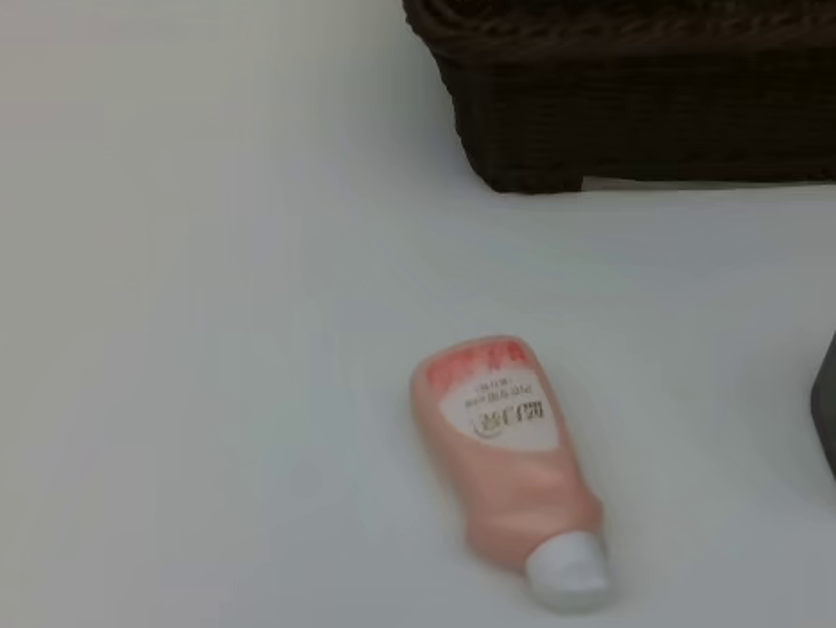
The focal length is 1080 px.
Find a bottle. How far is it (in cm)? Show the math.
Position in the image: (490, 418)
Edges: (463, 503), (575, 455)
Size in pixels = √((575 - 463)² + (503 - 455)²) = 122 px
True size ≈ 4.6 cm
Distance from the camera = focal length · true size / size in pixels = 1080 · 4.6 / 122 = 40.7 cm
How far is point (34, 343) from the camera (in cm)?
46.9
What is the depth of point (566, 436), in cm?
41.6
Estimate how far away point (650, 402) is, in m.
0.456
